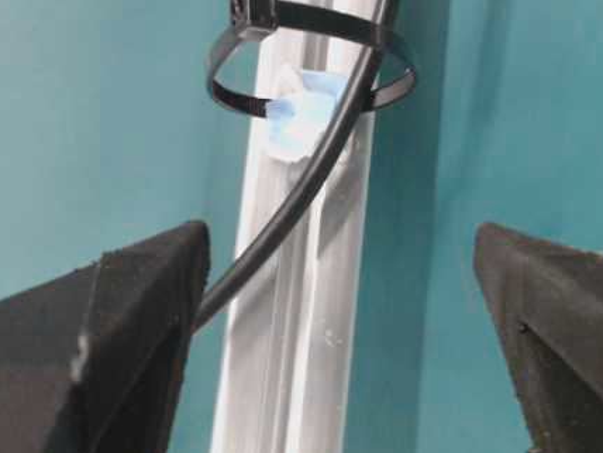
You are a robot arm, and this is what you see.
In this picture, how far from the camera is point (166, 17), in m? Approximately 0.247 m
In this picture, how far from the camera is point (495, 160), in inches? Approximately 9.6 in
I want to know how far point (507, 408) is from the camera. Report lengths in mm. Approximately 233 mm
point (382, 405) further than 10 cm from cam Yes
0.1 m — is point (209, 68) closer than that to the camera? No
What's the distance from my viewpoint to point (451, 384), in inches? Approximately 9.2 in
